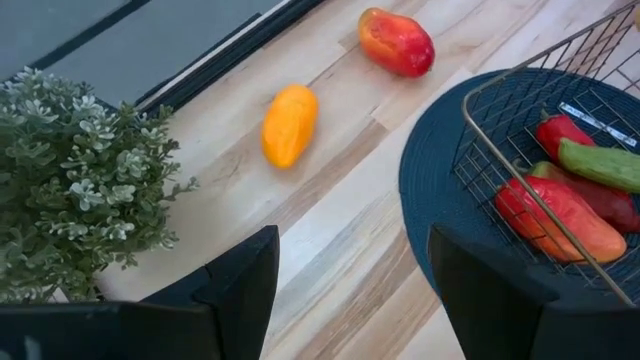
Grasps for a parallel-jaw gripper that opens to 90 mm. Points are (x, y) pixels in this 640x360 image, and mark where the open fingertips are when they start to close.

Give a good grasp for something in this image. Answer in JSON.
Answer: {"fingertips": [[259, 125], [320, 138]]}

